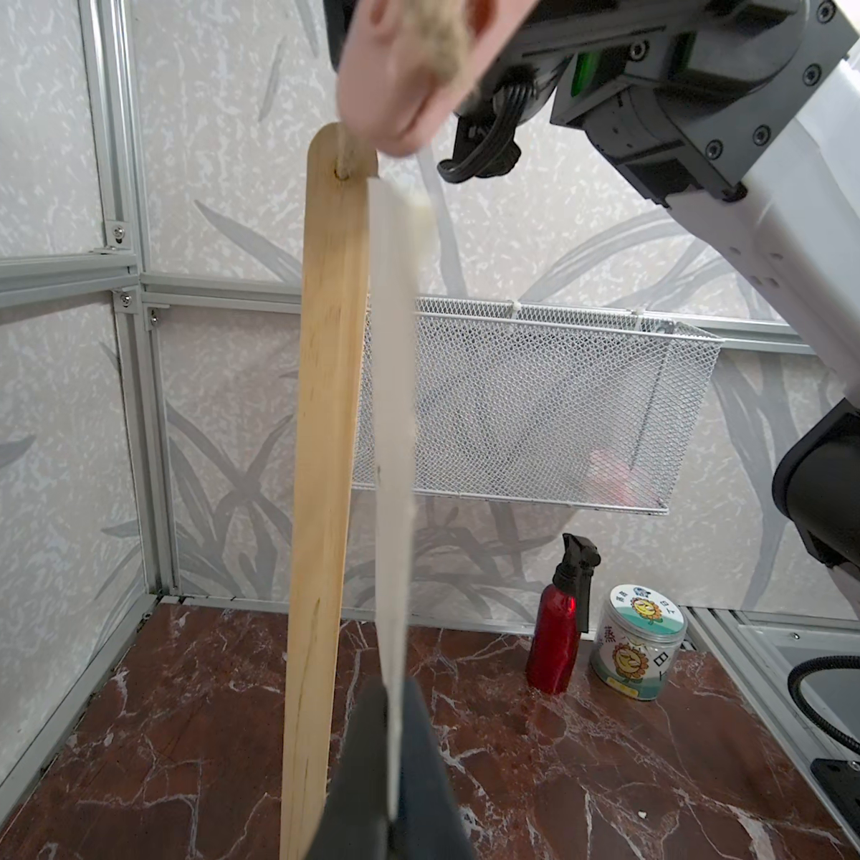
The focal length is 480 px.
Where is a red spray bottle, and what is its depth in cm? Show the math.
Location: (561, 619)
Opposite edges: (538, 609), (588, 619)
Span in the image = √((588 - 538)² + (619 - 609)²) = 51 px
Physical span ≈ 5.2 cm
Depth = focal length · physical span / span in the image = 480 · 5.2 / 51 = 48.9 cm
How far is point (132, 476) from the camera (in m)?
0.608
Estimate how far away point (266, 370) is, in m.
0.593
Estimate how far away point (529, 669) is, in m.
0.553
